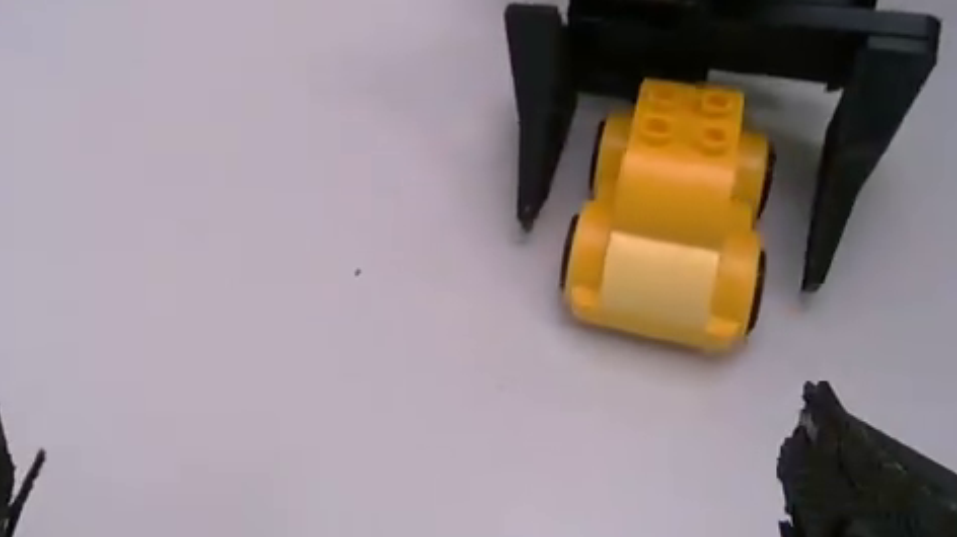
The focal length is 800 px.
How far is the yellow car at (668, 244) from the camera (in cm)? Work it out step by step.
True size ≈ 8.3 cm
Edge pixels: (648, 339), (704, 86)
Apparent size = √((704 − 648)² + (339 − 86)²) = 259 px
Distance = focal length × true size / apparent size = 800 × 8.3 / 259 = 25.6 cm
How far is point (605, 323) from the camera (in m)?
0.252
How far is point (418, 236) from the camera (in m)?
0.301
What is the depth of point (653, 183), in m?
0.239
